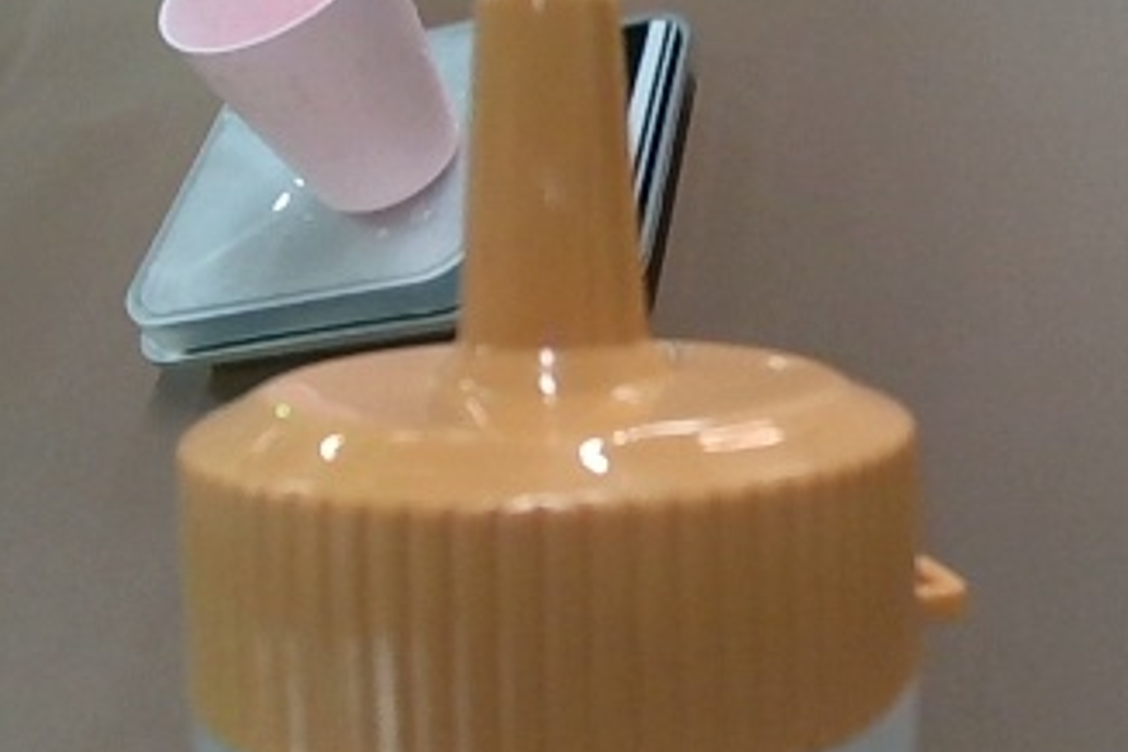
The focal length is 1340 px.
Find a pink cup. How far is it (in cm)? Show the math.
Position in the image: (325, 98)
Opposite edges: (233, 106), (415, 15)
Span in pixels = √((415 − 233)² + (106 − 15)²) = 203 px
Real span ≈ 6.3 cm
Depth = focal length × real span / span in pixels = 1340 × 6.3 / 203 = 41.6 cm
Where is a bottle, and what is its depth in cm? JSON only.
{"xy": [560, 591], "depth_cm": 7.6}
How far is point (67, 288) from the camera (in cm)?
56.9
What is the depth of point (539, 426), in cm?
8.6
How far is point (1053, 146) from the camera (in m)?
0.429
